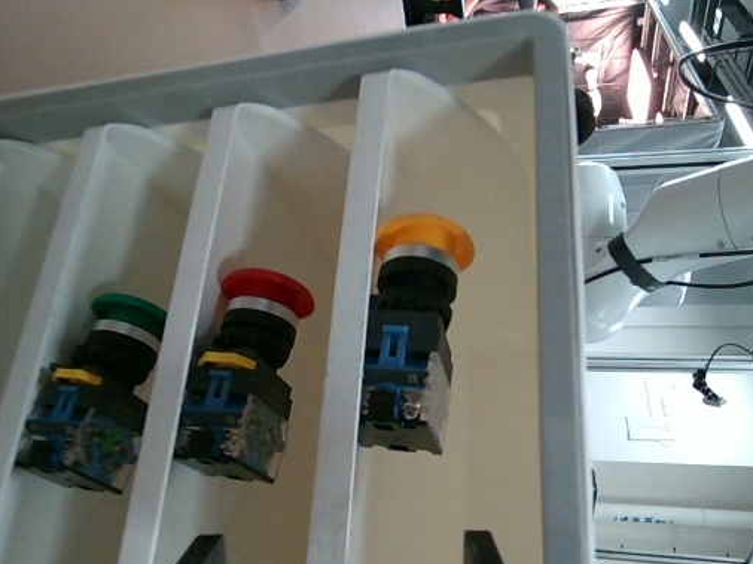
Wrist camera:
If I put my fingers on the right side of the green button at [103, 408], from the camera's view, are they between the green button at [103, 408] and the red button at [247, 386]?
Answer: yes
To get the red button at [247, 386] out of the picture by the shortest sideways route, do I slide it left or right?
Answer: left
